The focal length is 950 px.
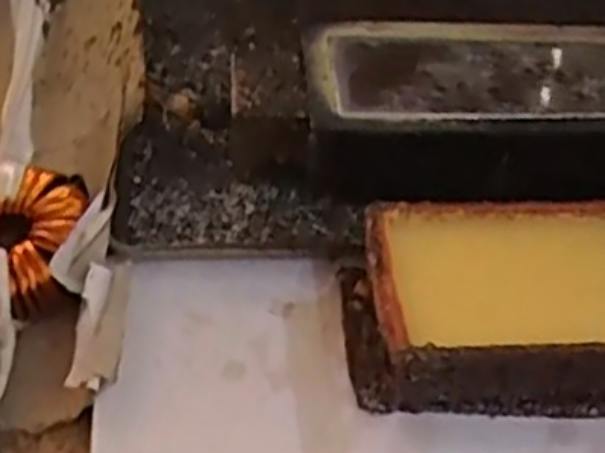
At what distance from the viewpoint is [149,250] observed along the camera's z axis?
0.683 meters

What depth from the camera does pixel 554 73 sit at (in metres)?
0.750

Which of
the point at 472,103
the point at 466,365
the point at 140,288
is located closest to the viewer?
the point at 466,365

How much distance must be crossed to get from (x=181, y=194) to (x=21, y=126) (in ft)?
0.445

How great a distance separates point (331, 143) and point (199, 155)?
129mm

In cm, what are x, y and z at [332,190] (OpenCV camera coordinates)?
(2.4, -2.9, 74.7)

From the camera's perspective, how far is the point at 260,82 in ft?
2.452

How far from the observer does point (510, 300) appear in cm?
64.6

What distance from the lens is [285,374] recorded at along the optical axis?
0.628m

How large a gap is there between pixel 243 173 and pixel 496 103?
0.207m

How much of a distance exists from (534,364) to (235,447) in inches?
7.50

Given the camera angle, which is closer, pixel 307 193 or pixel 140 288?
pixel 140 288

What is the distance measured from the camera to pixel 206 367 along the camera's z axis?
0.631 metres

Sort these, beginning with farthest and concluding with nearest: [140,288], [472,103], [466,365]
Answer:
[472,103] > [140,288] > [466,365]

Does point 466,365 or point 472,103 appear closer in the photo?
point 466,365

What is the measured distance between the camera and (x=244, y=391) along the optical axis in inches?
24.54

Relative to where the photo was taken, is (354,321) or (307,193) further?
(307,193)

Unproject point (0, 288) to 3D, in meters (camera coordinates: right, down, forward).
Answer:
(-0.203, 0.042, 0.648)

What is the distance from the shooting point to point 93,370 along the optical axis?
59.8 cm

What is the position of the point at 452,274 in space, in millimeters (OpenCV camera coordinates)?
(103, 33, 651)

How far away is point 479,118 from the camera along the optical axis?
2.333 feet

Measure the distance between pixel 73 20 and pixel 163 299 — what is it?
358 mm

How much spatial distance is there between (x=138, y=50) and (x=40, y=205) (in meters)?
0.178
